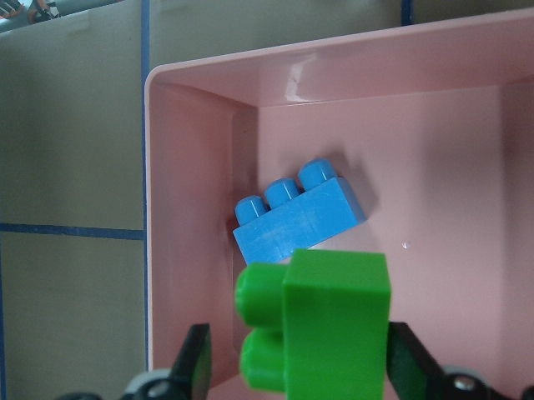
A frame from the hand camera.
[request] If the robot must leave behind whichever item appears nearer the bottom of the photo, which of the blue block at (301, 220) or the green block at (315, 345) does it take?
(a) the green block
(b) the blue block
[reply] (b) the blue block
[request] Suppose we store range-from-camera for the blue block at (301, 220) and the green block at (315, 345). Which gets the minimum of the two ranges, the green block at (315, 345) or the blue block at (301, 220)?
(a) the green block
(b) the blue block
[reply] (a) the green block
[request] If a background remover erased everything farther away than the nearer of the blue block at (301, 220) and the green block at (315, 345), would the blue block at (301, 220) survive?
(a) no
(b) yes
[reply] (a) no
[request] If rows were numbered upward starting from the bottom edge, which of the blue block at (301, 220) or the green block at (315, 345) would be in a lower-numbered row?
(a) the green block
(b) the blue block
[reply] (a) the green block
